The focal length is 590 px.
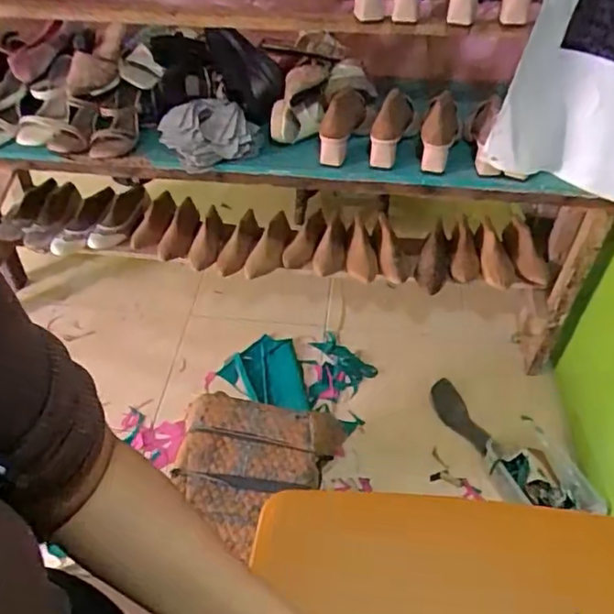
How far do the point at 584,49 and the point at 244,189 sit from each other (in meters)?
1.159

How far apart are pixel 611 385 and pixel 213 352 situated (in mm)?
1013

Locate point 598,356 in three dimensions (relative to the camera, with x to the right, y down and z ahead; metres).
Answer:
(0.714, 0.120, 1.454)

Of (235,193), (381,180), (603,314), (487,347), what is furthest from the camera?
(235,193)

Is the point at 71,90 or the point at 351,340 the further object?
the point at 351,340

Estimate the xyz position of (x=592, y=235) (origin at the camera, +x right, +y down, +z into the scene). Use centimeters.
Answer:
(59.3, -15.0, 123.6)

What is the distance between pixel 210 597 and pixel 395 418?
3.809 ft

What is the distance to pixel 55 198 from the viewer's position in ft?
5.428

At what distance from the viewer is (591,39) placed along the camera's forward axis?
39.05 inches

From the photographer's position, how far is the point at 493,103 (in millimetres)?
1139

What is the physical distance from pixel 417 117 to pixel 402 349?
638 mm

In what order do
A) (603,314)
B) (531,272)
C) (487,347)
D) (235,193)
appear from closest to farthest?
(603,314)
(531,272)
(487,347)
(235,193)

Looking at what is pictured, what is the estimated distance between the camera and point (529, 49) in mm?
1012

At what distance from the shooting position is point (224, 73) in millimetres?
1252

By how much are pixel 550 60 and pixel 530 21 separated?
116mm

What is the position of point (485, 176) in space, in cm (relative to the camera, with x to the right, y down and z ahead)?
(35.0, -25.6, 116.8)

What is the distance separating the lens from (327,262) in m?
1.501

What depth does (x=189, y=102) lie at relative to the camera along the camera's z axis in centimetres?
124.4

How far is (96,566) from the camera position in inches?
14.65

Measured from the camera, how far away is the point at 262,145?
122.8 cm

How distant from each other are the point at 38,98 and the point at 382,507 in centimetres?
111.4

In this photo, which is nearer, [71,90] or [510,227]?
[71,90]

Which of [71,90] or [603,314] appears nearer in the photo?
[71,90]
